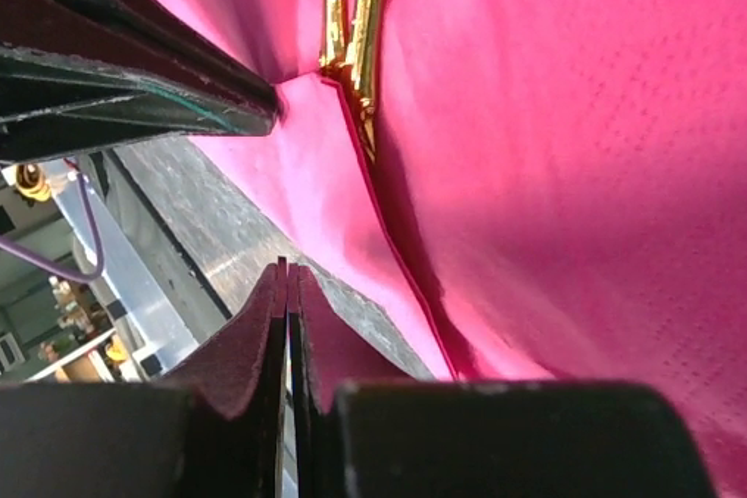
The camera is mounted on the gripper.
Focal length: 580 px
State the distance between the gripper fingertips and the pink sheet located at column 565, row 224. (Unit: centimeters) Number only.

7.3

